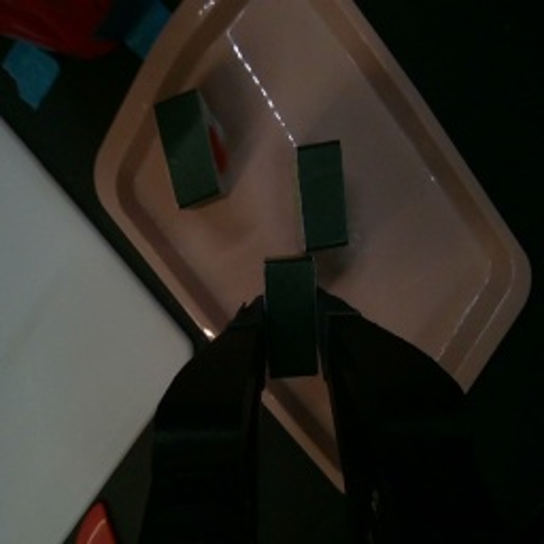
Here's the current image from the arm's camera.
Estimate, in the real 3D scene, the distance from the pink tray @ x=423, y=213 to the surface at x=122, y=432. approximately 20.2 cm
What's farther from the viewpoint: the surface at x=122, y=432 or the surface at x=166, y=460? the surface at x=122, y=432
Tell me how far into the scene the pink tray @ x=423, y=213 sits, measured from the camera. approximately 18.6 cm
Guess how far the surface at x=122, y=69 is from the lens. approximately 17.8 cm
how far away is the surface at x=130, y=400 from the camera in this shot approximately 19.7 cm
